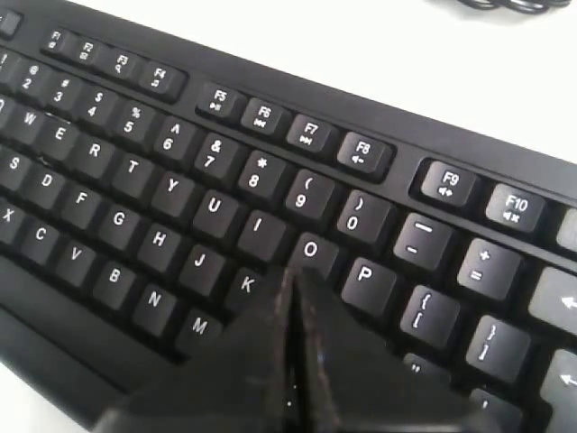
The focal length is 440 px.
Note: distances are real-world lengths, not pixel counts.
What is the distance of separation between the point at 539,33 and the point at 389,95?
57 millimetres

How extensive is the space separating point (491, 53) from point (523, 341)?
0.340 feet

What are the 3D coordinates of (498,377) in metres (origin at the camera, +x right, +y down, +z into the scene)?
(0.057, 0.048, 0.121)

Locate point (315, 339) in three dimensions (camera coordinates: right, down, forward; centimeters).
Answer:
(0.5, 2.5, 7.9)

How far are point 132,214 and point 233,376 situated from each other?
113 mm

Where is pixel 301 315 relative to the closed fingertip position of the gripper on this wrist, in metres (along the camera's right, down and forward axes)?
(0.001, -0.009, -0.025)

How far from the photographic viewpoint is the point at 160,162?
6.70 inches

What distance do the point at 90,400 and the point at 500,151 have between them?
0.529ft

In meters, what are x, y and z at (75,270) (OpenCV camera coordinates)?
(-0.079, 0.026, 0.166)

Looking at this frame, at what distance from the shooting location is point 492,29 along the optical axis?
169 mm

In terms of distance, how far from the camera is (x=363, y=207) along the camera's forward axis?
14.1 centimetres

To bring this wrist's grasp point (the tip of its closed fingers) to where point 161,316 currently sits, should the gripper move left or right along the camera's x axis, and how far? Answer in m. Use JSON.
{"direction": "left", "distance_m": 0.045}

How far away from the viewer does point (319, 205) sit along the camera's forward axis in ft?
0.477

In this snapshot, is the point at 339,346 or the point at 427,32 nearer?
the point at 339,346

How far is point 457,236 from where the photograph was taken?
0.439 feet

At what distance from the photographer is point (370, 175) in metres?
0.144

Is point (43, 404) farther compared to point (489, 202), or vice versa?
point (43, 404)

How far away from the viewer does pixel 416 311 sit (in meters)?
0.130

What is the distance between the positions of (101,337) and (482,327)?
126 mm

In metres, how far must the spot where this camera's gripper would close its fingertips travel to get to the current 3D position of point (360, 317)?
0.025

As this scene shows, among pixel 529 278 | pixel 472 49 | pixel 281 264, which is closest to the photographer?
pixel 529 278

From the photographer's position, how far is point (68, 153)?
0.585ft

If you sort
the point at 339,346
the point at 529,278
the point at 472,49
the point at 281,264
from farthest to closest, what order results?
the point at 472,49
the point at 281,264
the point at 529,278
the point at 339,346

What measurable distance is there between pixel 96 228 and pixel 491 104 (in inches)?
6.00

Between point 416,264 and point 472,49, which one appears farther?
point 472,49

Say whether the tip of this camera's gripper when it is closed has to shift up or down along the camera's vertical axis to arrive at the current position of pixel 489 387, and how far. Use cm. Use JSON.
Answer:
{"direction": "down", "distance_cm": 1.8}

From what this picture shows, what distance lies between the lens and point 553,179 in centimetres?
13.2
